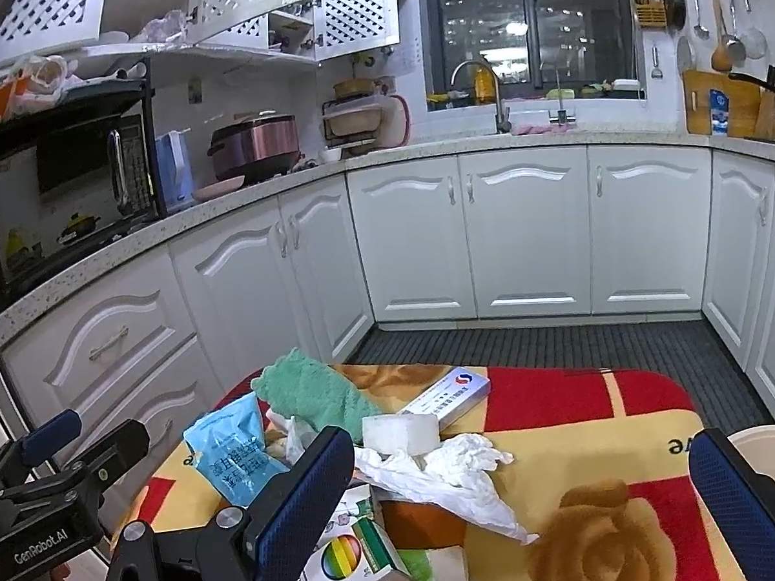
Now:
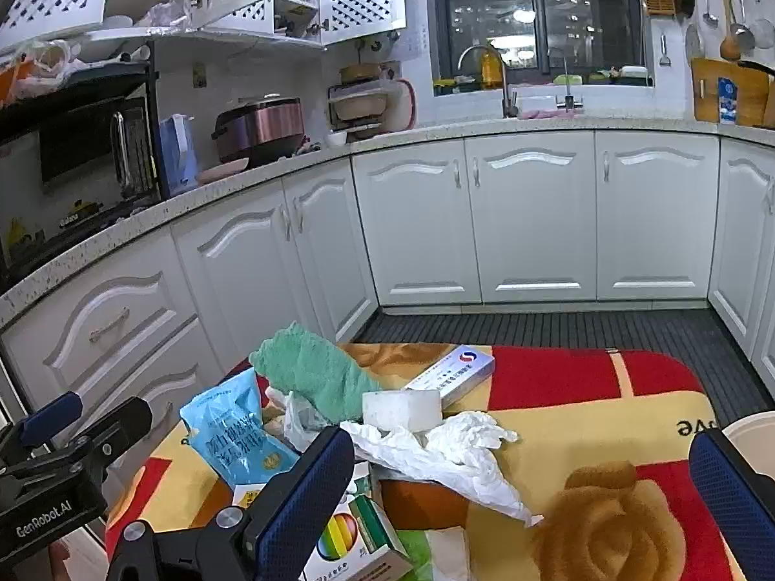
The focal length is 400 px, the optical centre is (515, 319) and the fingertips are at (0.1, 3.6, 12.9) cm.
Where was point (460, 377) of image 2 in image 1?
[457, 399]
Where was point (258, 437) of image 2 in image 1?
[261, 460]
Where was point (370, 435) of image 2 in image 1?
[370, 458]
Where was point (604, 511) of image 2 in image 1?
[598, 529]
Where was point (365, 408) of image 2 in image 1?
[365, 431]
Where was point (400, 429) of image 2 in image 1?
[400, 452]
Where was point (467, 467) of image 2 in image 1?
[464, 489]
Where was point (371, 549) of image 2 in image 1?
[375, 569]
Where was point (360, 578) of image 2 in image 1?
out of view
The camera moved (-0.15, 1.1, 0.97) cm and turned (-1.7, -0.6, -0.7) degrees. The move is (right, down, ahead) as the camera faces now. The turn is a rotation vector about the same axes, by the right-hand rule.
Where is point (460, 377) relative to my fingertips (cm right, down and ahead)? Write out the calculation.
Same point in image 1: (457, 399)
Lens distortion: small
With the camera's turn undone = (457, 399) rotated by (1.7, 0.6, 0.7) degrees = (461, 386)
Parallax in y = 386 - 377 = 9 px, too small to triangulate
Depth ≈ 38.3 cm
Right of the camera ≈ -5.3 cm
Down from the camera ≈ 5.7 cm
From the fingertips = (right, down, depth) - fingertips = (-5.3, 5.7, 38.3) - (0.1, 3.6, 12.9) = (-5.4, 2.1, 25.4) cm
Is that point where the fingertips would close? no
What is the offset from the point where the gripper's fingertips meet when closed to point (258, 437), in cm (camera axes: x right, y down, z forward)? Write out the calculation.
Same point in image 1: (261, 460)
Lens distortion: too large to triangulate
Depth ≈ 27.0 cm
Right of the camera ≈ -21.3 cm
Down from the camera ≈ 9.8 cm
From the fingertips = (right, down, depth) - fingertips = (-21.3, 9.8, 27.0) - (0.1, 3.6, 12.9) = (-21.4, 6.2, 14.1) cm
Is that point where the fingertips would close? no
